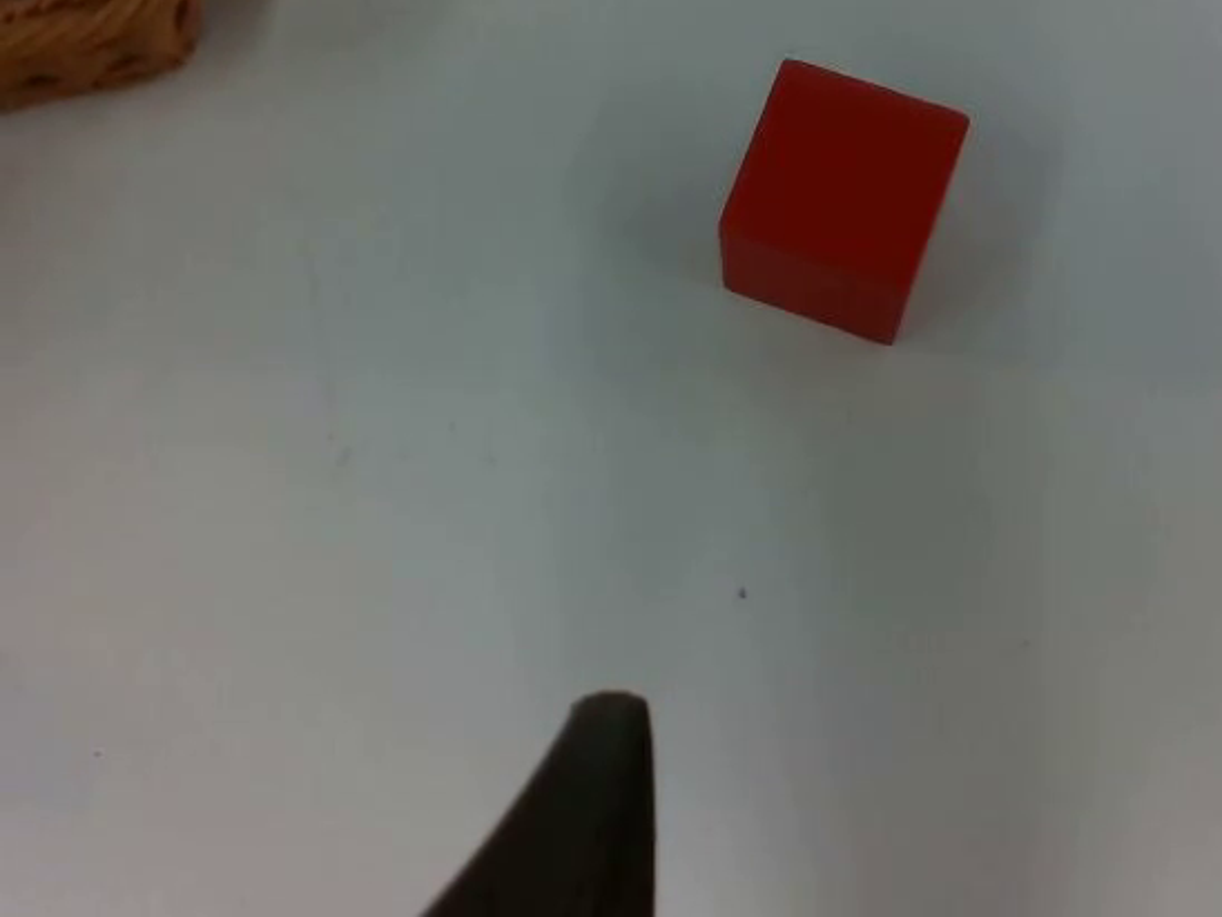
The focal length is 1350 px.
- How wide does the hand have to open to take the red cube at (844, 197)?
- roughly 0.049 m
- Estimate the distance between the camera and the red cube at (844, 197).
- roughly 0.330 m
